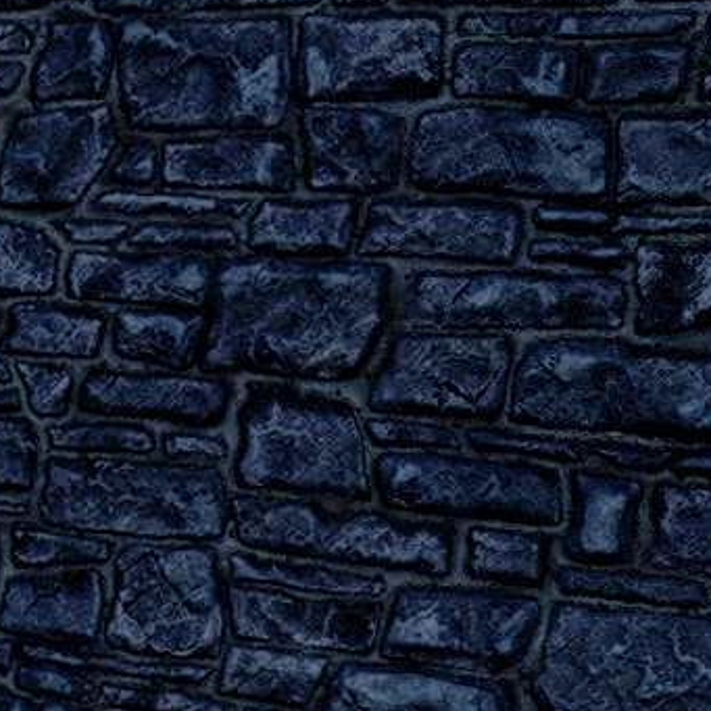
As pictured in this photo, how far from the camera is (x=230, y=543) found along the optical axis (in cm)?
304

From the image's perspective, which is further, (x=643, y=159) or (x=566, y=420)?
(x=643, y=159)

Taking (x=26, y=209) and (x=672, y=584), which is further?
(x=26, y=209)

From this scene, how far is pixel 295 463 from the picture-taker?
10.2ft

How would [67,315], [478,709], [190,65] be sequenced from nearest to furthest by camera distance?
[478,709], [67,315], [190,65]

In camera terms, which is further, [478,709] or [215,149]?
[215,149]

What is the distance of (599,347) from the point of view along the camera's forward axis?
3223 millimetres

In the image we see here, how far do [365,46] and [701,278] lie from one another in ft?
6.00

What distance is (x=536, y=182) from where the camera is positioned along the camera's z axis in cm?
335

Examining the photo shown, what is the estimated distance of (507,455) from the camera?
3133mm

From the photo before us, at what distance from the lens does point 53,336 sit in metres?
3.21

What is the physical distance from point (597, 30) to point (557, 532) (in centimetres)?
223

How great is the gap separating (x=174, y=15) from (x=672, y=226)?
252 cm

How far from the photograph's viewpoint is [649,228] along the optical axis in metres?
3.32

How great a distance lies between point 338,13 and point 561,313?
1.75 meters

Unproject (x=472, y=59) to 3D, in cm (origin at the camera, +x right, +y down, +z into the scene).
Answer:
(48, -130, 345)

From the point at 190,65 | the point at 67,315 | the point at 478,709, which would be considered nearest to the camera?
the point at 478,709

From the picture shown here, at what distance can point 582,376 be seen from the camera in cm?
320

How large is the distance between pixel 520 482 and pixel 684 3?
2189mm

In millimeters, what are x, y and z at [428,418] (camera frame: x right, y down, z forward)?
(315, 306, 3159)

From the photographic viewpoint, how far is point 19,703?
9.44ft

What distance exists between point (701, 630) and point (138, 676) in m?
2.53

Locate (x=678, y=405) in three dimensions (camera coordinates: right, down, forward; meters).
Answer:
(1.36, 0.25, 3.18)
